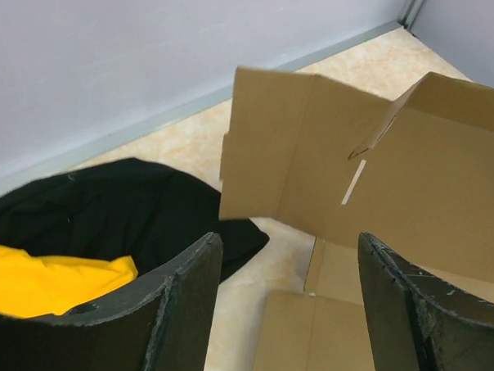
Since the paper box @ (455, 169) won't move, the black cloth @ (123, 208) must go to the right in the image to meet it.
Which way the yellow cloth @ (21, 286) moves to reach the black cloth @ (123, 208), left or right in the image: right.
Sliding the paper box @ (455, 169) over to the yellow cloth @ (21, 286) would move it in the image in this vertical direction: down.
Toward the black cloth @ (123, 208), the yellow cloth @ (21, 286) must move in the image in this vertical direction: up.
